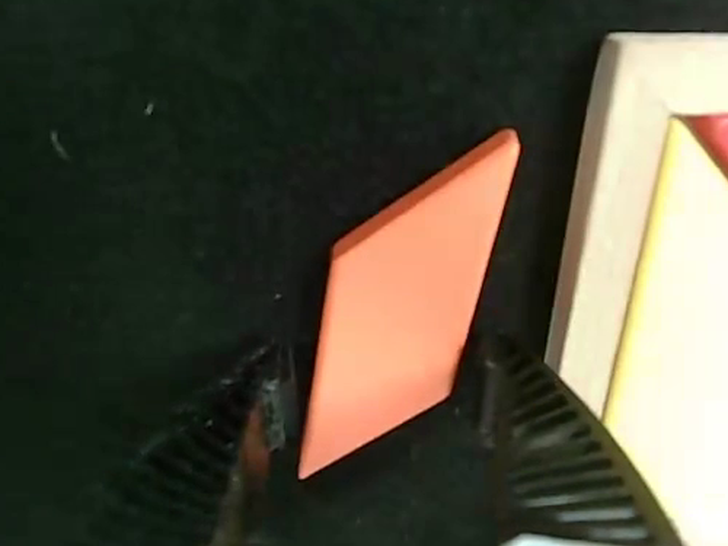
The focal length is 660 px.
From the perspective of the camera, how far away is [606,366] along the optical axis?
124mm

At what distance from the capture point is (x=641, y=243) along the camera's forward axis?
0.115 meters

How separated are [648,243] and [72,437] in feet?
0.395

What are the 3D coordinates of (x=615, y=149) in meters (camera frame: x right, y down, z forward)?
(0.039, -0.019, 0.105)

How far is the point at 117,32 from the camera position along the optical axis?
104 millimetres

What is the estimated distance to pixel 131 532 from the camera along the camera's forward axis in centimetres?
8.3

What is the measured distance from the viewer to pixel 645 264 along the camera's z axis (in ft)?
0.387

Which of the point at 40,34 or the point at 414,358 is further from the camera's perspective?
the point at 414,358

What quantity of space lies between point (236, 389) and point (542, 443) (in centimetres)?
5.0

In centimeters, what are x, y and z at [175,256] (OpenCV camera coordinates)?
(-3.5, -0.3, 12.2)

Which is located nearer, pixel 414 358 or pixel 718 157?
pixel 718 157

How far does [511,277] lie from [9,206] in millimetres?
92

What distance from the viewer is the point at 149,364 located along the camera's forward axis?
0.433 ft

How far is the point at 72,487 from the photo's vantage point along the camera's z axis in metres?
0.145

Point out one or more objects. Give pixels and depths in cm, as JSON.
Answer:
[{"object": "orange parallelogram", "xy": [408, 299], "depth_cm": 12.2}]

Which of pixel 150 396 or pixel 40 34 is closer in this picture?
pixel 40 34

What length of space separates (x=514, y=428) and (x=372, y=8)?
0.227 feet

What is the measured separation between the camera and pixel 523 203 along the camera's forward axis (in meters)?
0.119
